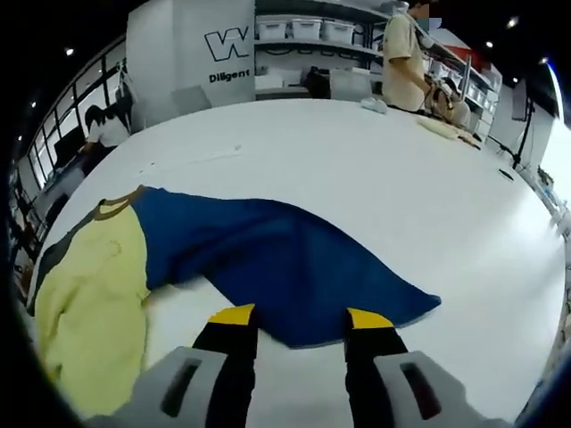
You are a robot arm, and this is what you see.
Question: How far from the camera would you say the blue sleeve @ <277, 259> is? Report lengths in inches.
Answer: The camera is 6.2 inches from the blue sleeve @ <277, 259>.

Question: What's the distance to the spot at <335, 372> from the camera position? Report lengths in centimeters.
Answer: About 9.6 centimeters from the camera.

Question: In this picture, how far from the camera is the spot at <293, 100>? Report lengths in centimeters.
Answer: That's 72.3 centimeters.

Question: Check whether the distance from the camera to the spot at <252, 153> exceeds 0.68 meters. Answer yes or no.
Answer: No

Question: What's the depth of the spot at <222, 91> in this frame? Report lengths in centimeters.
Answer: Close to 179.7 centimeters.

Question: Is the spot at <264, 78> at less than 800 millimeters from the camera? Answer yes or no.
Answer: No

